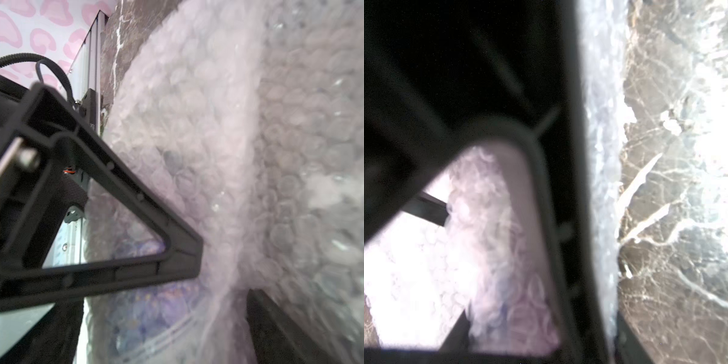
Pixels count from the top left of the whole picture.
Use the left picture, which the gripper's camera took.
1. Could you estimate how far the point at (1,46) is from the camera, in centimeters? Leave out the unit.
43.1
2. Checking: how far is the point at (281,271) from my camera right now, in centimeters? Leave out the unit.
9.8
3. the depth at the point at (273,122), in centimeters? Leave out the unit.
11.7
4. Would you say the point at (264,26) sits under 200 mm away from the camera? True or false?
True
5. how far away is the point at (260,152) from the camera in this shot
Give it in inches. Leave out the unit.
4.6
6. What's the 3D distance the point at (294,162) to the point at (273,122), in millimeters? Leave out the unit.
25
